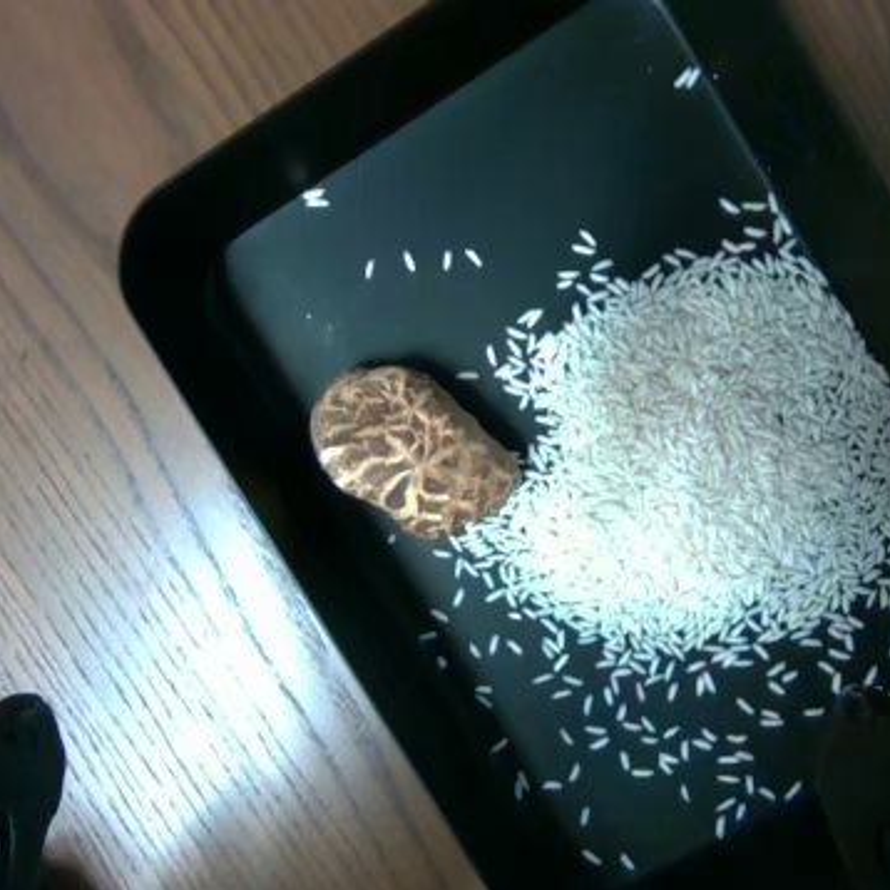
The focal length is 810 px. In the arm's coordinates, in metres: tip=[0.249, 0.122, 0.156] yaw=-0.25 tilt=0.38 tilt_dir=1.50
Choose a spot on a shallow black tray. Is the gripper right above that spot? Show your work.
Shallow black tray: pixel (262, 311)
Where the gripper would land: (472, 520)
Offset right in the picture: about -0.070 m
Offset up in the picture: about 0.063 m
Picture right, in the arm's axes = (cos(yaw), sin(yaw)) = (cos(-0.25), sin(-0.25)) = (0.969, -0.247)
Picture up, in the arm's axes = (-sin(yaw), cos(yaw)) = (0.247, 0.969)
Move = offset right * picture right + offset up * picture up = -0.070 * (0.969, -0.247) + 0.063 * (0.247, 0.969) = (-0.052, 0.078) m
Goal = tip + move = (0.249, 0.122) + (-0.052, 0.078) = (0.197, 0.200) m
Length of the move = sqrt((-0.052)^2 + 0.078^2) = 0.094 m
Lined up (within 0.02 m)? 0.094 >= 0.02, so no
